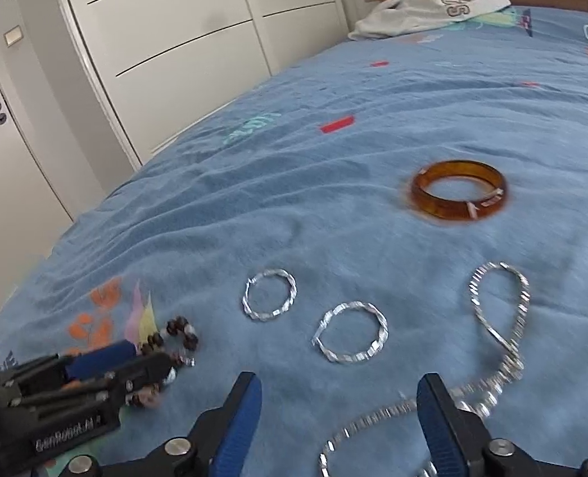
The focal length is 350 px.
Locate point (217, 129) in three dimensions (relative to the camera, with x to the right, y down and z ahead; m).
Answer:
(-0.147, -0.207, 0.623)

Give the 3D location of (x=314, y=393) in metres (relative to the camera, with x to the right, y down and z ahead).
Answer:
(0.009, 0.079, 0.165)

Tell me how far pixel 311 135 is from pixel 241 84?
1.06 meters

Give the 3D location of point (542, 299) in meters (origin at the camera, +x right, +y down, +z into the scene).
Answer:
(0.133, 0.029, 0.150)

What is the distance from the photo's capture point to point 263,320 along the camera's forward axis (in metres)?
0.22

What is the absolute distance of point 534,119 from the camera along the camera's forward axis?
1.020 feet

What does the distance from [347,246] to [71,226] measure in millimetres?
632

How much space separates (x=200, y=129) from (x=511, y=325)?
690mm

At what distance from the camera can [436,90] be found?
0.44 m

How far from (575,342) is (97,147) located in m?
1.45

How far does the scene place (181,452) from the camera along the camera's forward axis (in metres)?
0.07

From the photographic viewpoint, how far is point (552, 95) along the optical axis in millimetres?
356

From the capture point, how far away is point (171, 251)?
1.046 ft

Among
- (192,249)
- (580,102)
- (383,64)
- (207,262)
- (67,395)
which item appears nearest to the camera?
(67,395)

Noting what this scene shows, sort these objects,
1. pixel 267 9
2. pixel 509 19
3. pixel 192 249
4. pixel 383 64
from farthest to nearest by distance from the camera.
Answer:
pixel 267 9 → pixel 509 19 → pixel 383 64 → pixel 192 249

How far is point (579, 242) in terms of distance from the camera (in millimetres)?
166

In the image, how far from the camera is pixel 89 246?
0.47 m

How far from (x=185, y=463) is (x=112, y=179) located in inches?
52.71

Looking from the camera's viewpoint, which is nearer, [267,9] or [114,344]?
[114,344]

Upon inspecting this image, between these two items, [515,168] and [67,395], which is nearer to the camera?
[67,395]

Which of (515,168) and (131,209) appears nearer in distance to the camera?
(515,168)

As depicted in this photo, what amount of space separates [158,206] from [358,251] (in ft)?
0.96

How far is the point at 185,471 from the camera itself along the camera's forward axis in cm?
6.6
